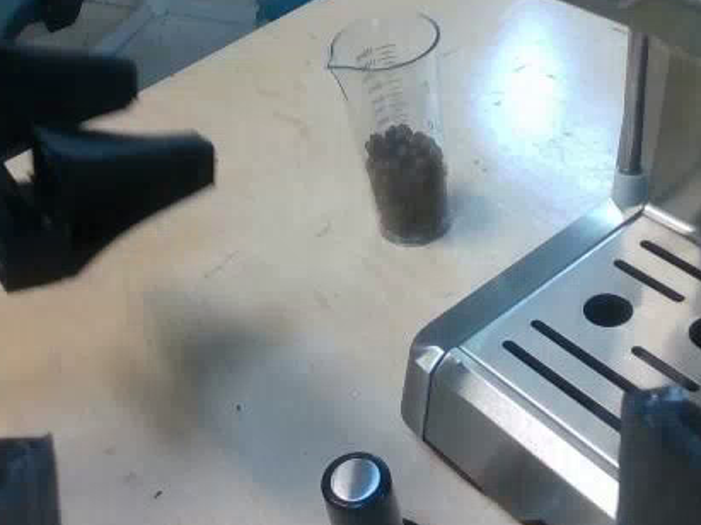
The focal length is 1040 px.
Question: Depth reading at the spot at [686, 374]?
1) 391 millimeters 2) 713 millimeters
Answer: 1

Question: Estimate the camera's range to the spot at [555, 345].
1) 239 millimeters 2) 410 millimeters
Answer: 2

Question: Checking: how far is the spot at [573, 377] from my camera right now?
1) 182 millimeters 2) 84 millimeters 3) 397 millimeters
Answer: 3

Question: I want to know how far the spot at [638, 121] is from the camera.
1) 790 millimeters 2) 1545 millimeters 3) 206 millimeters 4) 404 millimeters
Answer: 4

